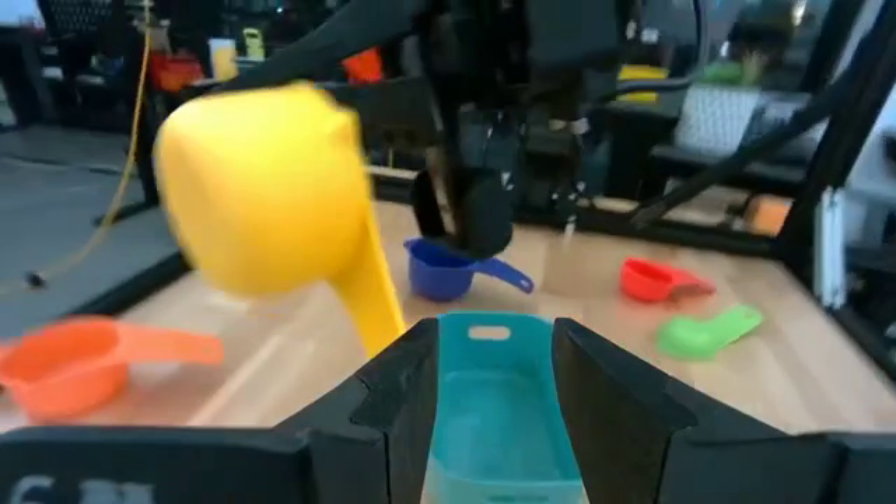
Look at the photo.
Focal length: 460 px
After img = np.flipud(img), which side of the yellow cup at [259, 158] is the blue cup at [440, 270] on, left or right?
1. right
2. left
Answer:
1. right
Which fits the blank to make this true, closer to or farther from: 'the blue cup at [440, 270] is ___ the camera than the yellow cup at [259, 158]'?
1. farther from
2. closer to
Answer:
1. farther from
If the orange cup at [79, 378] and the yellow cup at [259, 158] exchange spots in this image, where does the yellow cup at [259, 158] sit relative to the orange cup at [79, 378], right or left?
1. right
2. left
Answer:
2. left
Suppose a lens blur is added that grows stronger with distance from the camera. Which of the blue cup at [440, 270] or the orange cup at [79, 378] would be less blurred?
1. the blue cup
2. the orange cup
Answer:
2. the orange cup
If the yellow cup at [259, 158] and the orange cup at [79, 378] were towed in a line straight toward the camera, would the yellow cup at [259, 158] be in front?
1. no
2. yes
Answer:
2. yes
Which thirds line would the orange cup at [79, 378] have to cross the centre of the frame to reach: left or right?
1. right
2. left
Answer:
1. right
